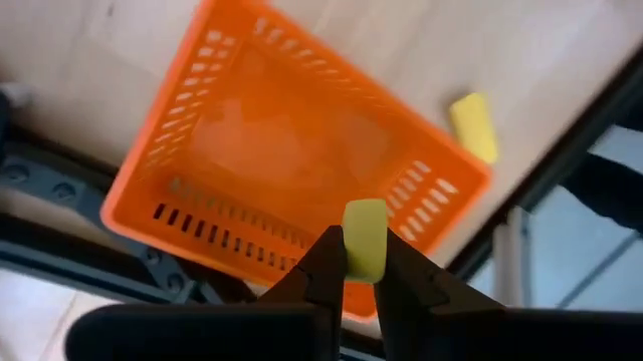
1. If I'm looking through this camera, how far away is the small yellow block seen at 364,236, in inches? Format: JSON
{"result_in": 3.4}
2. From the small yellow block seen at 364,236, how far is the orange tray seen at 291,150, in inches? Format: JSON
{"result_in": 5.0}
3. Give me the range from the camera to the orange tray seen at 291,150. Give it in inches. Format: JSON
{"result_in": 8.0}
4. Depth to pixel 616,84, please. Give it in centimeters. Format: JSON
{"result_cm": 22.8}
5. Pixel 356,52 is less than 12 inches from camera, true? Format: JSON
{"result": true}
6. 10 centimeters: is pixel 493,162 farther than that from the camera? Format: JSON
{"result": true}
